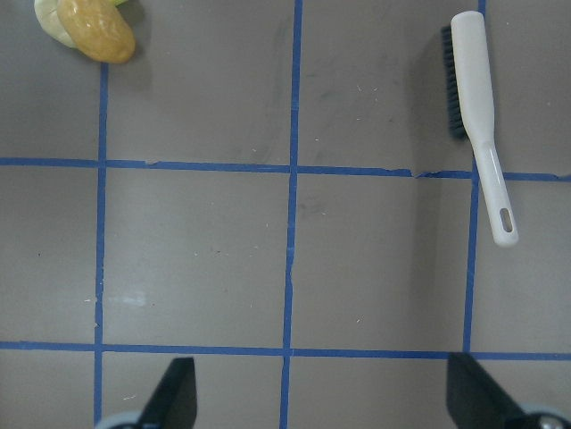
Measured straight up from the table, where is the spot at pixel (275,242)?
Approx. 0 centimetres
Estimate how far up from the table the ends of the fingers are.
Approx. 38 centimetres
